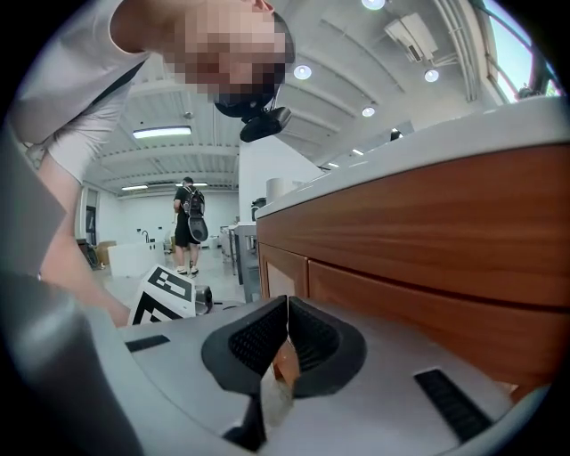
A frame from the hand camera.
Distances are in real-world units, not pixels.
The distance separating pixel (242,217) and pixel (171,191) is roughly 4.32 meters.
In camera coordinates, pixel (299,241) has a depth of 0.22 meters.
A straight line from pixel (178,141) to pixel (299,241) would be 4.10 meters long.
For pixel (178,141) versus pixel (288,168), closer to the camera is pixel (178,141).
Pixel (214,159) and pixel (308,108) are 5.26 meters apart.
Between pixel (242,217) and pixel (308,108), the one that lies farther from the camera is pixel (308,108).
